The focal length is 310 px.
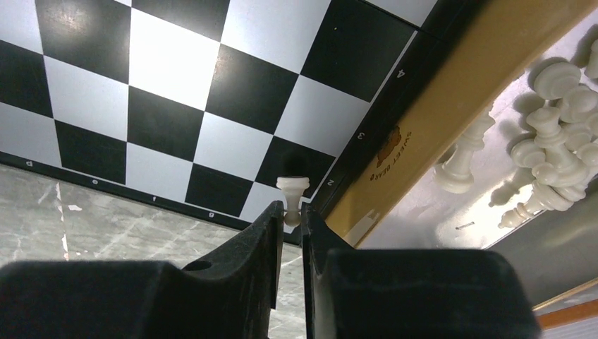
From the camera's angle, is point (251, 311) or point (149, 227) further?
point (149, 227)

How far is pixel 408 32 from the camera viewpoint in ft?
0.355

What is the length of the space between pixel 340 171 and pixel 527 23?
0.091 meters

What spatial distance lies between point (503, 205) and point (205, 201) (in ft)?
0.575

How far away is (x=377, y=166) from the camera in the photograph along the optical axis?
0.141 m

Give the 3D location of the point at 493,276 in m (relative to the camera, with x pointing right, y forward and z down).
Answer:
(0.021, 0.033, 0.012)

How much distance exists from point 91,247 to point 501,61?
28.3 centimetres

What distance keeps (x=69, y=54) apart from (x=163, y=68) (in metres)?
0.036

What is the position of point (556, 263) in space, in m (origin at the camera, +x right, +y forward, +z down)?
(0.138, 0.166, 0.052)

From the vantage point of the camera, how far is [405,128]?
129mm

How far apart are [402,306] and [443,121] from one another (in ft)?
0.287

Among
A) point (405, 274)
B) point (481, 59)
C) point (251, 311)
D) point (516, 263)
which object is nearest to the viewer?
point (405, 274)

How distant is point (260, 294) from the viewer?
8.4 cm

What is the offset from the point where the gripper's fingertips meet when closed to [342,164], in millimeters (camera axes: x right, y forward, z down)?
(24, 1, -20)

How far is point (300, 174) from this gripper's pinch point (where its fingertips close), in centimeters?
1.7

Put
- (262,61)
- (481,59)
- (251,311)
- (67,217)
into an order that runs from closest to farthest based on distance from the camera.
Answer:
(251,311), (481,59), (262,61), (67,217)

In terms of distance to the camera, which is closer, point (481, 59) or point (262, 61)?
point (481, 59)

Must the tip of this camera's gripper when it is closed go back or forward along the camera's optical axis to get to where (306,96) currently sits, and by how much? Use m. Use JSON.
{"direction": "back", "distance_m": 0.023}

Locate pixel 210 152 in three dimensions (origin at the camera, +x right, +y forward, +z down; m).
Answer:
(-0.045, 0.147, -0.008)

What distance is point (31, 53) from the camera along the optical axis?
0.387 ft

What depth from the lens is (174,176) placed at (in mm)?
159

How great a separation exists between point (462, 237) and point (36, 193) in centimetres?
28.3

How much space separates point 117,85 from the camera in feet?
0.412

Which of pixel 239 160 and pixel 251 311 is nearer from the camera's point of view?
pixel 251 311

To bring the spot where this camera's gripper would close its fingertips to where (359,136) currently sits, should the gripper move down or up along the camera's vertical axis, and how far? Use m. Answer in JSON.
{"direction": "up", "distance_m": 0.033}

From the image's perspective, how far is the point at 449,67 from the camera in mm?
112

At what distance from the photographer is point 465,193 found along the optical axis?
0.586ft
